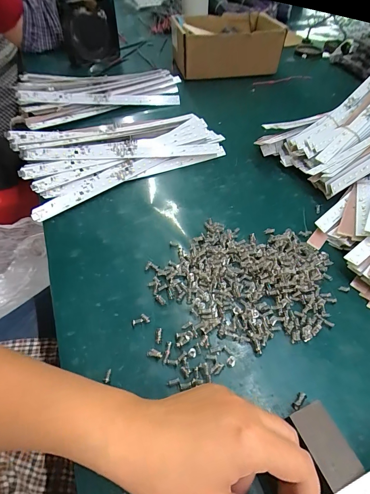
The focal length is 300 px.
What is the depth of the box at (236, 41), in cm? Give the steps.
Opposite edges: (172, 48), (284, 42)
Physical span ≈ 26.5 cm
Span in the image = √((284 − 172)² + (48 − 42)²) = 112 px
Depth = focal length × physical span ÷ span in the image = 300 × 26.5 ÷ 112 = 71.0 cm
